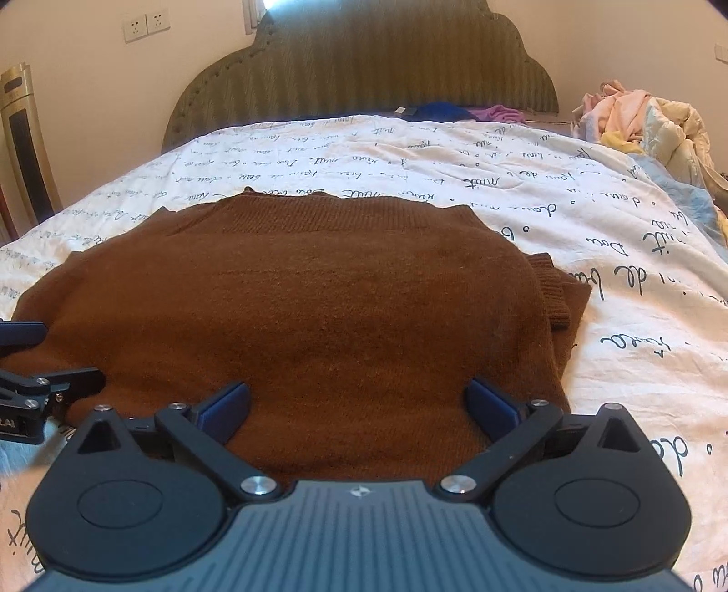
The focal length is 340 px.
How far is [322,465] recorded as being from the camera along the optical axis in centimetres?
11.4

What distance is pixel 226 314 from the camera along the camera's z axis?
0.176 m

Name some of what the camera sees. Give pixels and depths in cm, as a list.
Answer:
- olive padded headboard (364, 73): 111.7 cm

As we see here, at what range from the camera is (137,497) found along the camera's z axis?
4.5 centimetres

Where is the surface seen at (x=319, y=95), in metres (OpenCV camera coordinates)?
(-0.167, -0.801, 1.101)

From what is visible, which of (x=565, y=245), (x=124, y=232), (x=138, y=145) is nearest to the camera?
(x=565, y=245)

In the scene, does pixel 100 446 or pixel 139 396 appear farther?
pixel 139 396

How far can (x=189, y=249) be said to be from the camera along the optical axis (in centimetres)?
24.8

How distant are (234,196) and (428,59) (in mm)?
1362

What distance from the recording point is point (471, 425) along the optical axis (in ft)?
0.388

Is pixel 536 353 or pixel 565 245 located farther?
pixel 565 245

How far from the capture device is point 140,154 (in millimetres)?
926

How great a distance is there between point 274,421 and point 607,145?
729 mm

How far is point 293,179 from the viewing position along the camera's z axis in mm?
404

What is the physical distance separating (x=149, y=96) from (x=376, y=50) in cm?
88.1

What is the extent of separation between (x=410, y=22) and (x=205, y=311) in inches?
59.20

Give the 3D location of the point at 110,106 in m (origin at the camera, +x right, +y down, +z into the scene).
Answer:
(-0.872, -0.693, 0.770)

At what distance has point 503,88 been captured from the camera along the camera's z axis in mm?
1406
